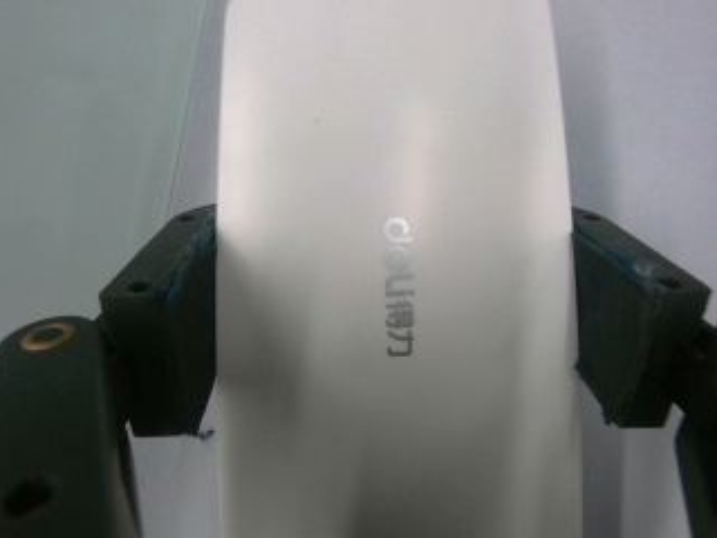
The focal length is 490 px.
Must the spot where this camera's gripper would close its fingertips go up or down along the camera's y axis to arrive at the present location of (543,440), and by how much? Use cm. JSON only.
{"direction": "down", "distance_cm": 3.8}

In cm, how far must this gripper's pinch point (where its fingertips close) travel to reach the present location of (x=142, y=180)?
7.5

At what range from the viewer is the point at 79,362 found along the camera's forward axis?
66 mm

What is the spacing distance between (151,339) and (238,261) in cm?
2.4

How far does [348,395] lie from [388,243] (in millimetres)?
30

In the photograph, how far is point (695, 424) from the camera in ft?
0.23

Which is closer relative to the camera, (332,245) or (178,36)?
(332,245)

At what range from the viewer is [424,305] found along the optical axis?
0.304ft

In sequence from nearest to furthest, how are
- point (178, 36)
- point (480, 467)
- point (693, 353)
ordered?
point (693, 353) → point (480, 467) → point (178, 36)

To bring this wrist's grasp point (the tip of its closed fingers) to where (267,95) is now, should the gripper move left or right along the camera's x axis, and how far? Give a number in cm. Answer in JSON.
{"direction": "left", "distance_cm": 2.2}

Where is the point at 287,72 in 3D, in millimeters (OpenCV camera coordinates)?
(-14, -38, 94)

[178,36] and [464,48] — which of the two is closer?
[464,48]

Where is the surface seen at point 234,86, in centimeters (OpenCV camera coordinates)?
(-2.4, -3.5, 9.4)

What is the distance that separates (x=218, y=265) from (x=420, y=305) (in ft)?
0.13

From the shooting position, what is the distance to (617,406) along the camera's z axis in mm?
82

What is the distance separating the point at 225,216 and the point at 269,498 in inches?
2.22

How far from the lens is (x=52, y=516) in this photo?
4.6 cm

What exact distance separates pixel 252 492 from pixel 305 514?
0.01 m

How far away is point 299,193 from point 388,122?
0.072 ft

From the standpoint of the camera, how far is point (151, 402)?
80 millimetres

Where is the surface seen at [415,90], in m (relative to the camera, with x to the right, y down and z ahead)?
(0.011, -0.034, 0.093)

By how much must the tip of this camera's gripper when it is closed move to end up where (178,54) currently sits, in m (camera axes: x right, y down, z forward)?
(-0.058, -0.059, 0.036)

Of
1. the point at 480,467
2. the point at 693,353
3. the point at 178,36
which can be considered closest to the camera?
the point at 693,353

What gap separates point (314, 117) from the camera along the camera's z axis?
0.09 meters

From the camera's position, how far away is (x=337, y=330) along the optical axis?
0.09 metres

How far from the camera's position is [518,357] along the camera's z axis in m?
0.09

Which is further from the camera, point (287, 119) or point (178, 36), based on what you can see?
point (178, 36)
